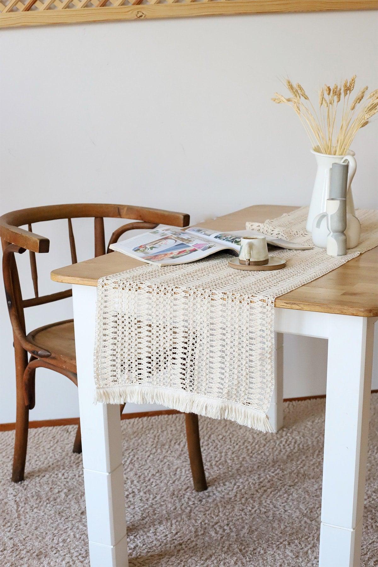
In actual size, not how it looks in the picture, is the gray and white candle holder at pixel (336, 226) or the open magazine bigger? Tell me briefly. The open magazine is bigger.
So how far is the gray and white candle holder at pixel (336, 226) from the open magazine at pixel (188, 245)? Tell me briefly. Looks like 35 centimetres.
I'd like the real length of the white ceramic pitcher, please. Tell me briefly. I'd say 23 centimetres.
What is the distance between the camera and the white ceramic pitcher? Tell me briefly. I'd say 226 centimetres.
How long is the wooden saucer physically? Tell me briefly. My estimate is 13 centimetres.
